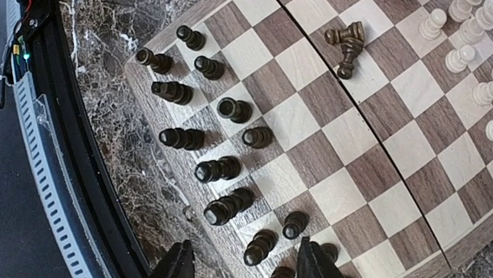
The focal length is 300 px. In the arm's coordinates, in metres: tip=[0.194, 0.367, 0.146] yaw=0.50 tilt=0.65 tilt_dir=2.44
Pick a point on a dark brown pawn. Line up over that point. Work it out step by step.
Dark brown pawn: pixel (193, 38)
Where the gripper would land: (288, 203)
Offset right in the image ≈ -0.068 m
Offset up in the image ≈ 0.120 m
Image right, in the arm's axes = (cos(yaw), sin(yaw)) = (cos(0.50), sin(0.50)) = (0.878, 0.479)
Image up, in the arm's axes = (-sin(yaw), cos(yaw)) = (-0.479, 0.878)
Move = offset right · image right + offset up · image up = -0.068 · (0.878, 0.479) + 0.120 · (-0.479, 0.878) = (-0.117, 0.073) m
New position = tip + move = (0.194, 0.367) + (-0.117, 0.073) = (0.077, 0.440) m
Distance to move = √((-0.117)² + 0.073²) = 0.138 m
Lined up before the move (within 0.02 m)? 0.138 ≥ 0.02, so no
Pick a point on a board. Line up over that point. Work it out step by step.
Board: pixel (365, 155)
Where the gripper would land: (288, 203)
Offset right in the image ≈ 0.053 m
Offset up in the image ≈ 0.031 m
Image right, in the arm's axes = (cos(yaw), sin(yaw)) = (cos(0.50), sin(0.50)) = (0.878, 0.479)
Image up, in the arm's axes = (-sin(yaw), cos(yaw)) = (-0.479, 0.878)
Move = offset right · image right + offset up · image up = 0.053 · (0.878, 0.479) + 0.031 · (-0.479, 0.878) = (0.032, 0.053) m
New position = tip + move = (0.194, 0.367) + (0.032, 0.053) = (0.226, 0.420) m
Distance to move = √(0.032² + 0.053²) = 0.062 m
Lined up before the move (within 0.02 m)? 0.062 ≥ 0.02, so no
